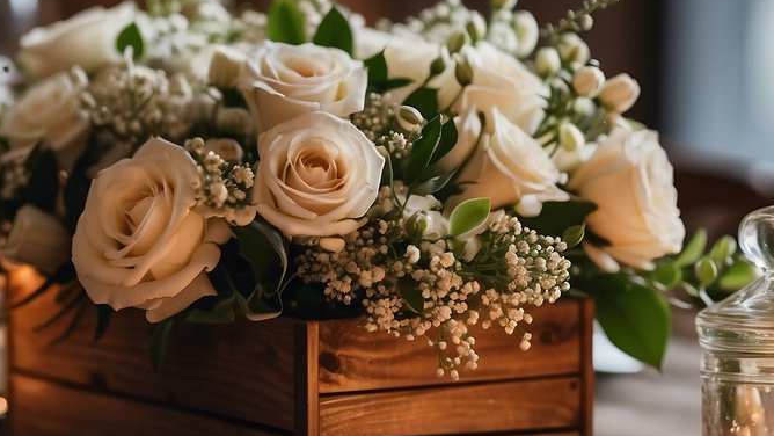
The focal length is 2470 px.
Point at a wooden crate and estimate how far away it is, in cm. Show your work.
Pixel: (287, 428)
Edges: (9, 428), (591, 423)
Size in pixels = sqrt((591 - 9)^2 + (428 - 423)^2) = 582 px
Actual size ≈ 24.9 cm
Depth = focal length * actual size / size in pixels = 2470 * 24.9 / 582 = 105.7 cm
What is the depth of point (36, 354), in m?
1.19
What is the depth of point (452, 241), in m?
1.00
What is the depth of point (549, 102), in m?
1.08
